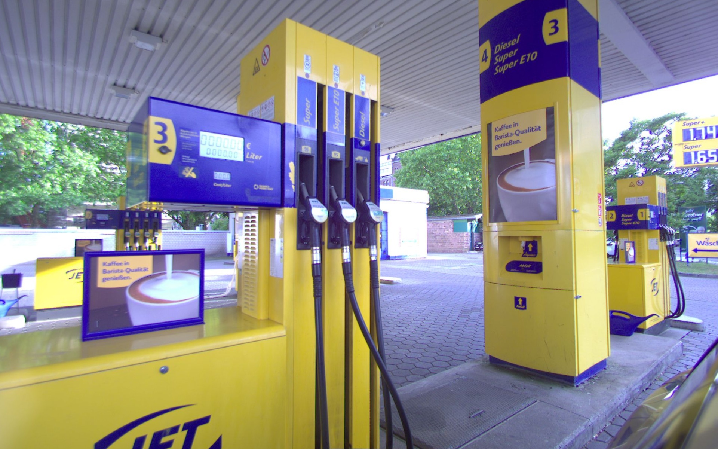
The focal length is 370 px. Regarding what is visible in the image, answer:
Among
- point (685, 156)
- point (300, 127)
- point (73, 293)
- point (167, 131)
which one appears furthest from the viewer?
point (685, 156)

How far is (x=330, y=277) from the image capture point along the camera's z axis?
10.6m

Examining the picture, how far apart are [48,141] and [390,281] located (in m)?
36.2

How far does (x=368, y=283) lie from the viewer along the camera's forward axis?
1095 cm

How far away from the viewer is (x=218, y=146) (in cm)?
125

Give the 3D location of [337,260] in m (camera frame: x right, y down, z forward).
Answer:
(-0.48, 1.11, 10.50)

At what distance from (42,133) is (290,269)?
86.7ft

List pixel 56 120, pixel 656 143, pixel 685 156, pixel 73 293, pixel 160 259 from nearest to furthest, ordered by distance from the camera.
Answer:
pixel 73 293 → pixel 160 259 → pixel 56 120 → pixel 685 156 → pixel 656 143

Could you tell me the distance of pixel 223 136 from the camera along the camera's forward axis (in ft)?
4.16

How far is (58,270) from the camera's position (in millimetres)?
6474

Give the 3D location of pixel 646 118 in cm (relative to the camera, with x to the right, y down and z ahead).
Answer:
(1786, -600, 2271)

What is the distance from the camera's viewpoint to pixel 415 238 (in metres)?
24.9

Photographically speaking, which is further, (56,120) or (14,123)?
(14,123)

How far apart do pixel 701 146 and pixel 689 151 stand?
406mm

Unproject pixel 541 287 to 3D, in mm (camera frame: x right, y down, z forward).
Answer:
(5586, 1927, 11056)

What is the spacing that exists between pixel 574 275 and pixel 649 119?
14423 millimetres

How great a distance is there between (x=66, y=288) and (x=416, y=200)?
817 inches

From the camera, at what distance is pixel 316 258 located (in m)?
19.9

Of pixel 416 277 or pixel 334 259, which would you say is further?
pixel 416 277

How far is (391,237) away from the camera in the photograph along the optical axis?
23.6 m

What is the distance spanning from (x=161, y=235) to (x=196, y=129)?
7.12 meters

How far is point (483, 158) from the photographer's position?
12.8 ft

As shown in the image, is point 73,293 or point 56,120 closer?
point 73,293
